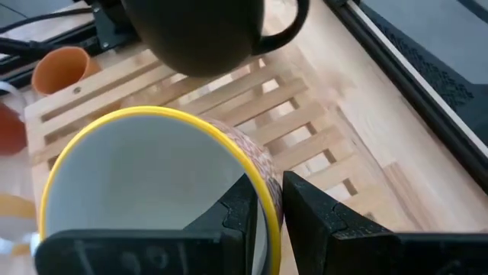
Along the camera's axes (x right, y down, z forward), how many centimeters is the orange mug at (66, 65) from the gripper's fingertips in x, in y, and in z? Make each value positive if it lies on that axis's positive side of the fingertips.
Answer:
(-29.3, -13.3, 27.3)
Measured from the gripper fingertips, where does the yellow lip sit? Use centimeters and the camera axes x right, y down, z forward, and give x, y, z.
Answer:
(-5.0, -2.9, -1.3)
